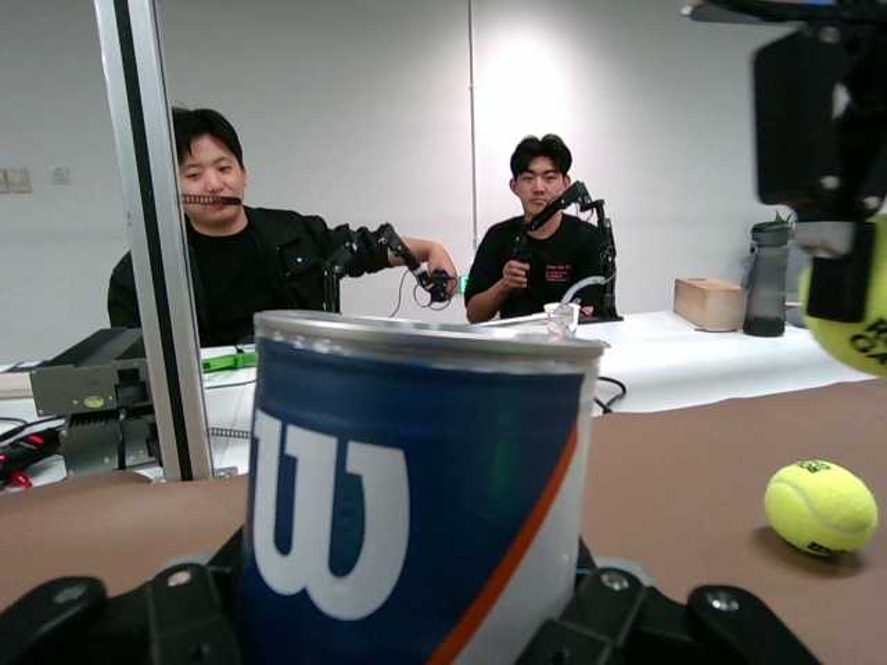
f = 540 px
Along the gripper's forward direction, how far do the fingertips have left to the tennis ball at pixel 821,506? It's 8.1 inches.
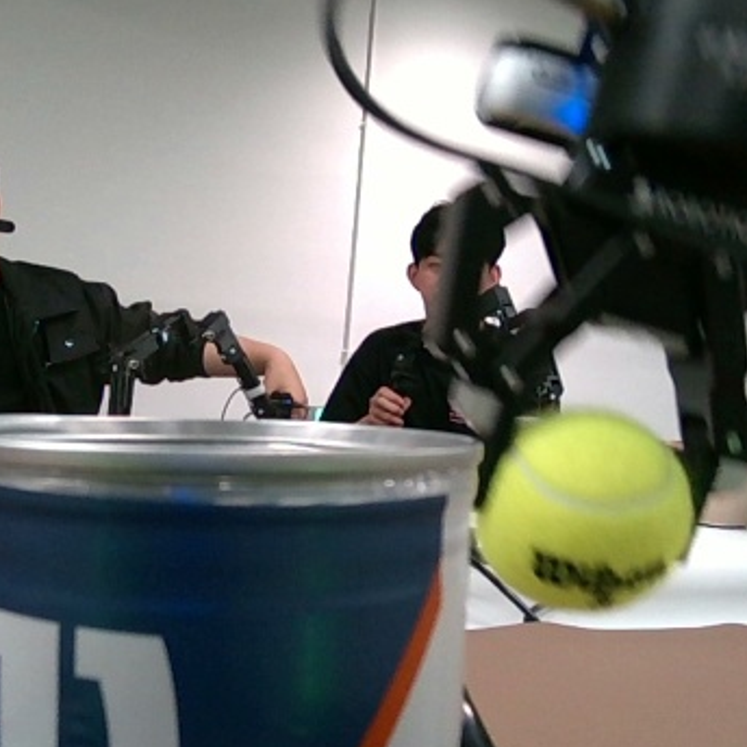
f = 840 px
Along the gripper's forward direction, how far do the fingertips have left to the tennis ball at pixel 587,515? It's 2.5 inches.
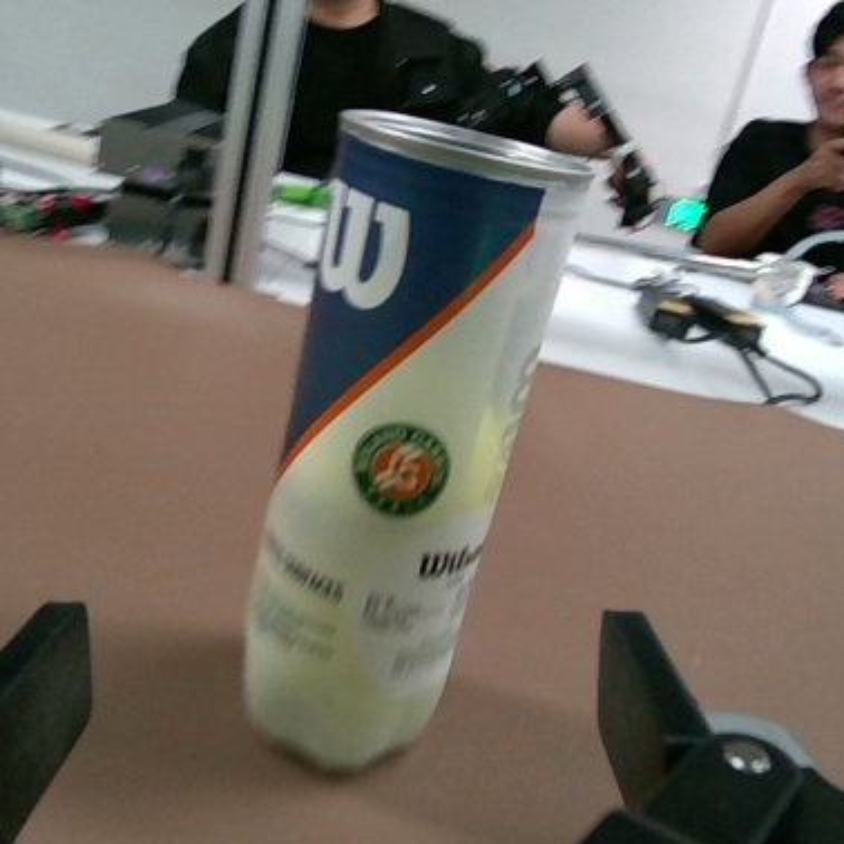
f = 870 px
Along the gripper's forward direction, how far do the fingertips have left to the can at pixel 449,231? It's 2.6 inches.
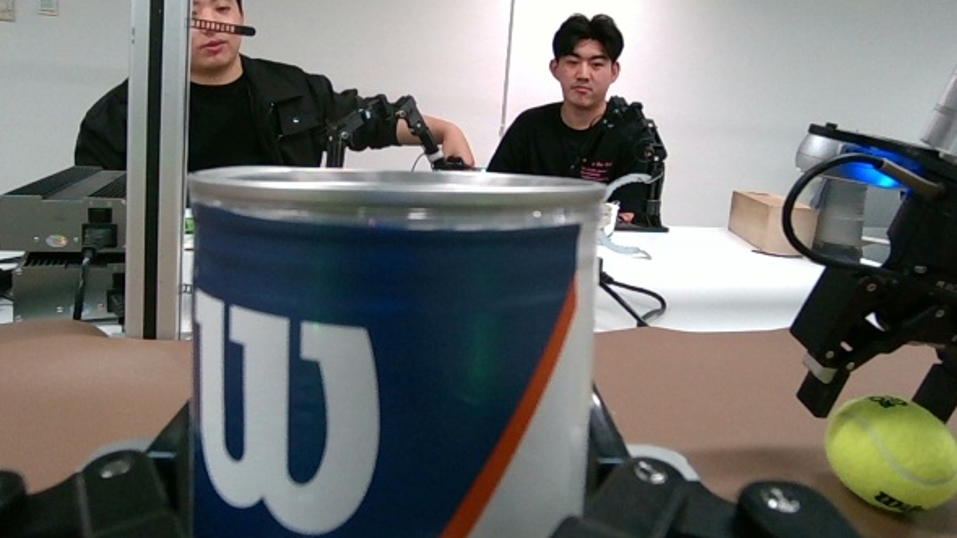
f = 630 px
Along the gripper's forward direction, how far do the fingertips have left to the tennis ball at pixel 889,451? It's 7.7 inches.
